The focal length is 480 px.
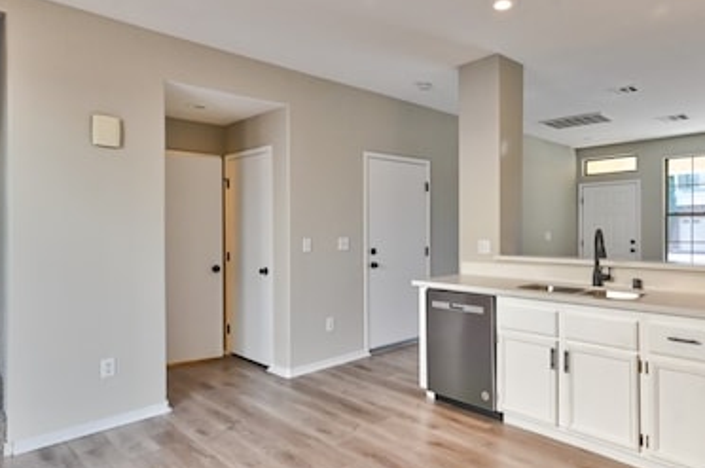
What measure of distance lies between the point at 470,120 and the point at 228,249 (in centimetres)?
269

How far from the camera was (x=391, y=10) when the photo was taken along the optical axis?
9.96 ft

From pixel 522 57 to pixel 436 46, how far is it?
757mm

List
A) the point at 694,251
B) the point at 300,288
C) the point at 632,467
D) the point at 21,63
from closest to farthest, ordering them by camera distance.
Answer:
the point at 632,467, the point at 21,63, the point at 300,288, the point at 694,251

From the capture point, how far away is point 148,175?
3.54 m

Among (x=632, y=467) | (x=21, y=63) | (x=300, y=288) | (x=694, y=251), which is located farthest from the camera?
(x=694, y=251)

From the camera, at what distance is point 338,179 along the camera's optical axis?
4.59 m

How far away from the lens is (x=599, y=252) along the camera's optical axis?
3.00 metres

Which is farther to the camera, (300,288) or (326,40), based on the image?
(300,288)

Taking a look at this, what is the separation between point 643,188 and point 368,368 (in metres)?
5.46

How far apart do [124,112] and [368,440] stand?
2680mm

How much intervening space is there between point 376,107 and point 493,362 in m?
2.87

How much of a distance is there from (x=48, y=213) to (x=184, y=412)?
1.59 meters

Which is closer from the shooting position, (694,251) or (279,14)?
(279,14)

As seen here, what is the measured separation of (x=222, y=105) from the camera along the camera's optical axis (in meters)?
4.26

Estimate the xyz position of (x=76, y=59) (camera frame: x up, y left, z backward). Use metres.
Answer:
(1.10, 1.71, -3.25)

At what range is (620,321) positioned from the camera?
8.22 ft

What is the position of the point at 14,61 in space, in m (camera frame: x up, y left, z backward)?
(1.01, 1.95, -3.05)

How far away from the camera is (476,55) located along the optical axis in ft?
12.4

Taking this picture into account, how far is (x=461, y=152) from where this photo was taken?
3.96 meters

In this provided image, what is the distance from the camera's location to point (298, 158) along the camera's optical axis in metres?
4.31

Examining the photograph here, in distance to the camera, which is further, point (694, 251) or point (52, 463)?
point (694, 251)

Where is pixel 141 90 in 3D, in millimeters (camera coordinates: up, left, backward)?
(992, 1421, -3494)
